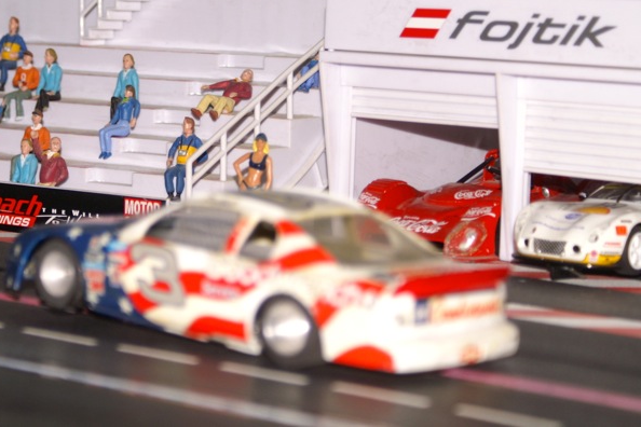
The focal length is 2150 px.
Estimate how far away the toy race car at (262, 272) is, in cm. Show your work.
Opposite edges: (5, 269), (506, 288)
True size ~ 19.3 cm
Size in the image = sqrt((506 - 5)**2 + (288 - 269)**2) = 501 px
Distance = focal length * true size / size in the image = 2150 * 19.3 / 501 = 82.8 cm
